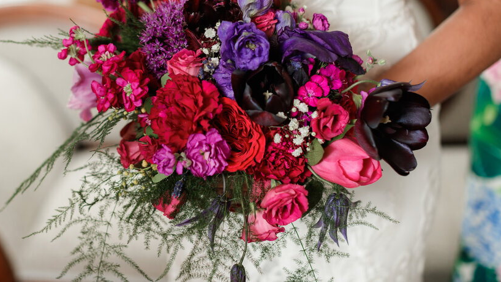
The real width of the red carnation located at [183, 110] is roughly 7.3cm.
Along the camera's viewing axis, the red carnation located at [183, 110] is 66.2cm out.
